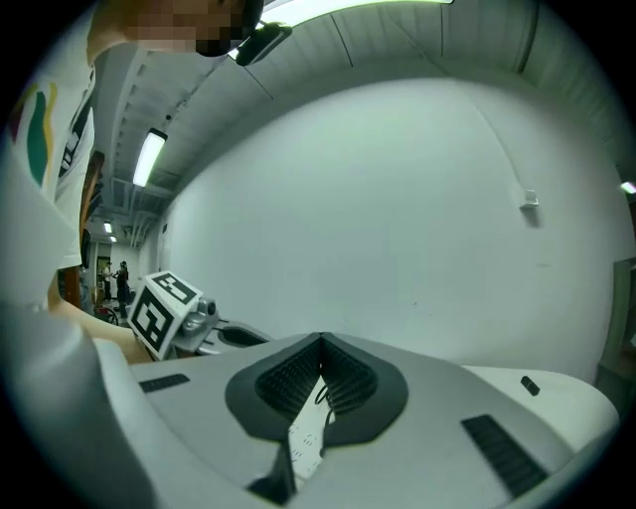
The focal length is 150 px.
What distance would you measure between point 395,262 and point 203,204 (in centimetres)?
150.8

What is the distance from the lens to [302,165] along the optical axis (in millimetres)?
660

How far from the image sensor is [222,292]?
2.863 ft

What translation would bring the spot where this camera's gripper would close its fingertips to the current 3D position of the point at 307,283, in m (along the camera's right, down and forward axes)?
(-0.040, 0.060, 0.501)

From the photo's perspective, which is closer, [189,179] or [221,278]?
[221,278]

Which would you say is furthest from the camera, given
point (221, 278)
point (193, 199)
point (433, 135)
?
point (193, 199)

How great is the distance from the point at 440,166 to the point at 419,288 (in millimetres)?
448

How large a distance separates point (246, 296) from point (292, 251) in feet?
1.283

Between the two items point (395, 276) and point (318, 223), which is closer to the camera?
point (395, 276)

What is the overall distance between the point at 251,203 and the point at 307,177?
37.0 cm

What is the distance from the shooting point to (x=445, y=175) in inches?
15.71

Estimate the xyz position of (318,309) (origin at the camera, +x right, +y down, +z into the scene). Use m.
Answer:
(-0.002, 0.213, 0.579)

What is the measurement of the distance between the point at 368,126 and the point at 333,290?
2.404ft

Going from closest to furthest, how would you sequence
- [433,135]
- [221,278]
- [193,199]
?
[433,135]
[221,278]
[193,199]

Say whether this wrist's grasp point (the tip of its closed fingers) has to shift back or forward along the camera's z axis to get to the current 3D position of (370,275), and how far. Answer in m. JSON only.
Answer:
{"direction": "forward", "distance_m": 0.398}

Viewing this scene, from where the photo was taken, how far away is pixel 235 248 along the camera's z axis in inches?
32.61

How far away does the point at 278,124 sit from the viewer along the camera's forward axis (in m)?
0.769

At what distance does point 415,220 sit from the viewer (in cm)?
44.7

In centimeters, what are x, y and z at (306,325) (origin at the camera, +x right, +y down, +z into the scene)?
(-5.2, 29.2, 59.7)

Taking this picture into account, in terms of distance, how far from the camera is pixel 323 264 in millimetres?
582

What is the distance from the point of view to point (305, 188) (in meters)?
0.642

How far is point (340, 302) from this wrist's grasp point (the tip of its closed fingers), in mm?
462

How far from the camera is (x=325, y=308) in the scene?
567 millimetres

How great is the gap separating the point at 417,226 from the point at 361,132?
1.583 feet

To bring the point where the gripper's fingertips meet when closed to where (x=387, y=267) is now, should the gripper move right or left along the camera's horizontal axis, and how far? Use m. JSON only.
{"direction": "right", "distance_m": 0.238}

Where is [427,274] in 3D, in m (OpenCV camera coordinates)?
(0.354, 0.060, 0.422)

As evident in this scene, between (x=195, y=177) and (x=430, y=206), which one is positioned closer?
(x=430, y=206)
